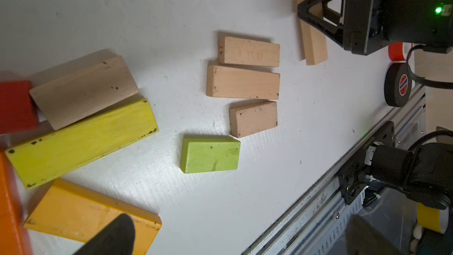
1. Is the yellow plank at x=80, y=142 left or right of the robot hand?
Easy: left.
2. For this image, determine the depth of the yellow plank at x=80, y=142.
15.4 cm from the camera.
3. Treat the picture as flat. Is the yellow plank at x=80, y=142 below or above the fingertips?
In the picture, the yellow plank at x=80, y=142 is above the fingertips.
